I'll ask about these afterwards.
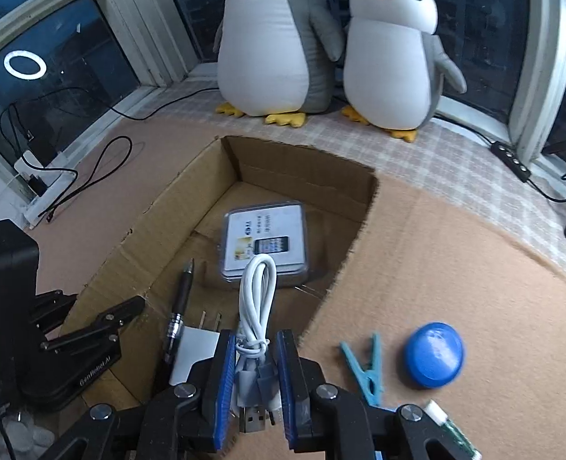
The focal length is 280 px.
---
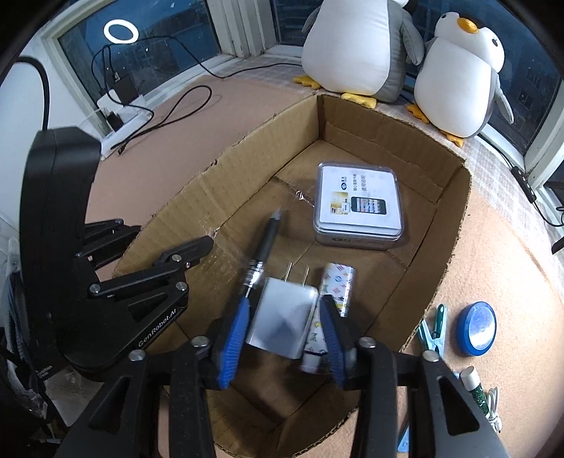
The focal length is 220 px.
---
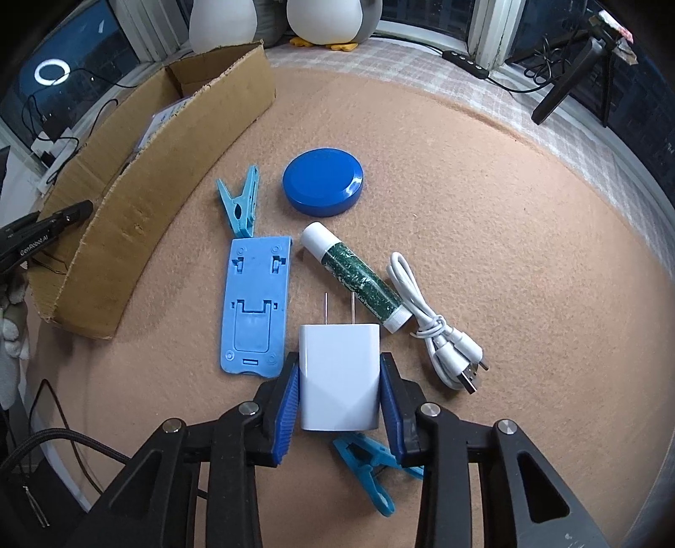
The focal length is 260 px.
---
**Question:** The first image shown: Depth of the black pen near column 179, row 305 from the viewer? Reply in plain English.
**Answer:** It's roughly 21.4 cm from the lens.

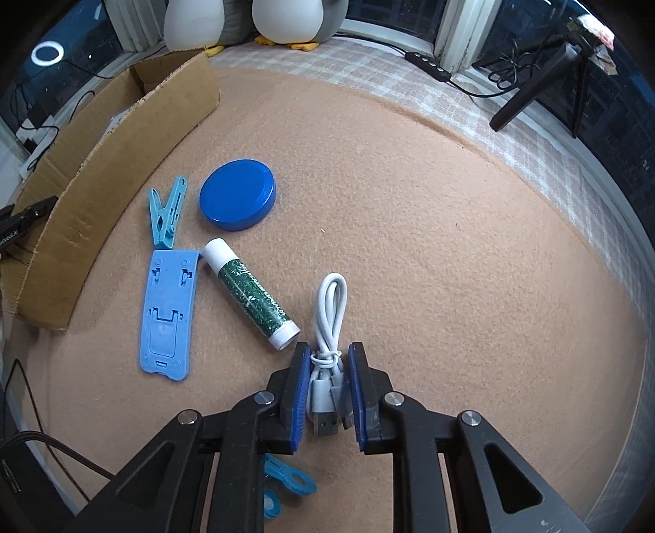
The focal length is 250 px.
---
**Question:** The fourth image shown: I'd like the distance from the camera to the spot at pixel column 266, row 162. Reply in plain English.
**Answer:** The depth is 16.1 cm.

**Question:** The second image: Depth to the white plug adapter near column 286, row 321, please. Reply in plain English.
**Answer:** The camera is 13.0 cm from the white plug adapter near column 286, row 321.

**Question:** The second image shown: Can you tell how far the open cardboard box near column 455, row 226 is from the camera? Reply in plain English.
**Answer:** I'd say 11.3 cm.

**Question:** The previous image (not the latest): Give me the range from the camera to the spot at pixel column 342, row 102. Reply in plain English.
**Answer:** Close to 18.6 cm.

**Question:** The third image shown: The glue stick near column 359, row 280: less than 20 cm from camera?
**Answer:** Yes

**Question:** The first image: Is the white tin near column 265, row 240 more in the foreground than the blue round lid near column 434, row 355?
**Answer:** No

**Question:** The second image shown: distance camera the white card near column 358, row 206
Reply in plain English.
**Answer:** I'd estimate 15.7 cm.

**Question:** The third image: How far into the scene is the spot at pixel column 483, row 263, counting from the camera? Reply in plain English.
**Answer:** Approximately 13.8 cm.

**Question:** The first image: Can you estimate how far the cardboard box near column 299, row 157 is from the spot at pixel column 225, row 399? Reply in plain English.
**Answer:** About 20.7 cm apart.

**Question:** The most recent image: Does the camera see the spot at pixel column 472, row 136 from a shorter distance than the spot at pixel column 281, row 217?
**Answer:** No

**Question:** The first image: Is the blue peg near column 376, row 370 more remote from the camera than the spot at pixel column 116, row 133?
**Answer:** No

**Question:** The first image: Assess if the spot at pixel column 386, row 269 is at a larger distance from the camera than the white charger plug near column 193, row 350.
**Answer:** Yes

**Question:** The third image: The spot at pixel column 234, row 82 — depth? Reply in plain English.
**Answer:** Roughly 13.0 cm.

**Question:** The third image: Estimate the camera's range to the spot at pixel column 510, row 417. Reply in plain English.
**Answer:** Close to 11.2 cm.

